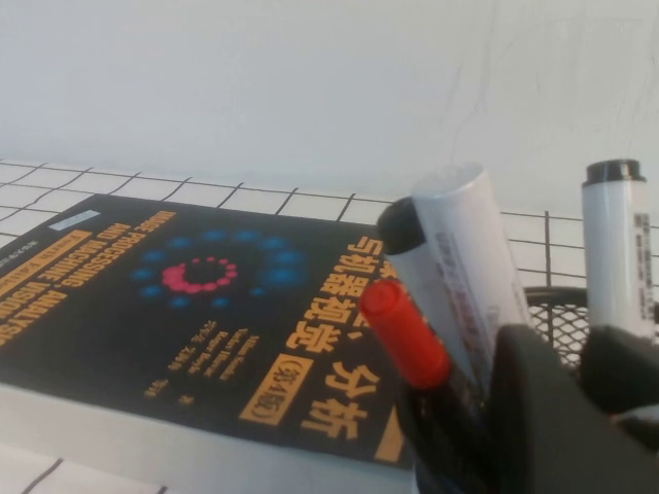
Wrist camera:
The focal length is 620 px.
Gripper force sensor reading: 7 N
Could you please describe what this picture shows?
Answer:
The picture shows a thick book lying on a white surface with a dark grid pattern, beside a dark mesh holder containing several markers, with a plain pale wall behind them.
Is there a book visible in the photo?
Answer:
Yes, a book is visible in the photo.
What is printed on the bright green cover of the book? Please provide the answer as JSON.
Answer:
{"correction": "The cover of the book is black, not bright green.", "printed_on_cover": "Orange-yellow English and Chinese text, with a ring of blue and pink dots"}
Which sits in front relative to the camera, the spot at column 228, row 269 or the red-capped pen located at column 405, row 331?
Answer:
red-capped pen located at column 405, row 331
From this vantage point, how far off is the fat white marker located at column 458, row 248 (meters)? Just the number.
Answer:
0.116
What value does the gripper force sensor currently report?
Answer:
The gripper force sensor reports 7 N.
